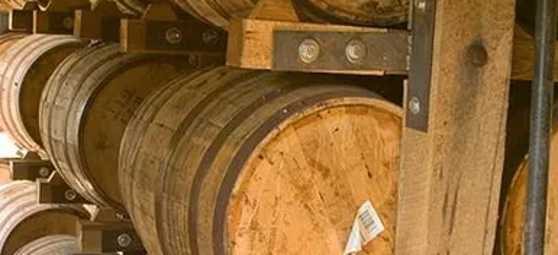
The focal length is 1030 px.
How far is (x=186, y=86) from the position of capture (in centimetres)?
290

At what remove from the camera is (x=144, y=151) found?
281 cm

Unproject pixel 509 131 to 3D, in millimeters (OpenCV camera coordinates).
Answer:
(562, 9, 2523)

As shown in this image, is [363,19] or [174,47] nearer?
[363,19]

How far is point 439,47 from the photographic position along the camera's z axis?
233 cm

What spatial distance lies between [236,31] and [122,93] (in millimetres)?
1524

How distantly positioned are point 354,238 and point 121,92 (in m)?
1.61

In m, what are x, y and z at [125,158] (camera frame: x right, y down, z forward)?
(-0.44, 0.09, 2.99)

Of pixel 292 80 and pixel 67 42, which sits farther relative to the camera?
pixel 67 42

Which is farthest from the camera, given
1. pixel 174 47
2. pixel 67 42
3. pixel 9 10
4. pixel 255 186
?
pixel 9 10

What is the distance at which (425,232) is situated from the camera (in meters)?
2.34

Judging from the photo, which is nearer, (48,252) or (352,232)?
(352,232)

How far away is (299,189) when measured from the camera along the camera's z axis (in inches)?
90.3

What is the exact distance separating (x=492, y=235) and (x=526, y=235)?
96mm

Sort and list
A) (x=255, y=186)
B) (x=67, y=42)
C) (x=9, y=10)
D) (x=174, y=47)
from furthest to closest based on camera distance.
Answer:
1. (x=9, y=10)
2. (x=67, y=42)
3. (x=174, y=47)
4. (x=255, y=186)

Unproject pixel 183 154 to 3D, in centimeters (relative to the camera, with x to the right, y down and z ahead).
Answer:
(-23, 7, 250)

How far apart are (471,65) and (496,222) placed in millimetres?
369

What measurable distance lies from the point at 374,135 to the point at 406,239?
251 mm

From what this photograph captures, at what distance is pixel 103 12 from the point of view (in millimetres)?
4119

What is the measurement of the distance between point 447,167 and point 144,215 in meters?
0.93

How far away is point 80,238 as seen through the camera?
4.10 meters

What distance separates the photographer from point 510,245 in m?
2.46

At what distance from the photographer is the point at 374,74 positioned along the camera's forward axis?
8.35 feet
